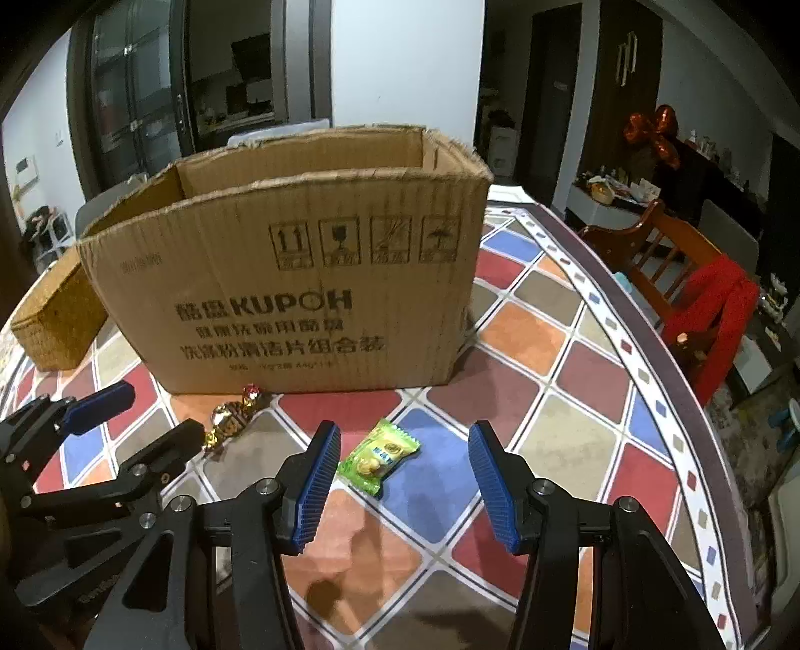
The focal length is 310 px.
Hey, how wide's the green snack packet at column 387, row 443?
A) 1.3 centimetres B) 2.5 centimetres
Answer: B
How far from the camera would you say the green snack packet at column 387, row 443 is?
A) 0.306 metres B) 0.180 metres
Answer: B
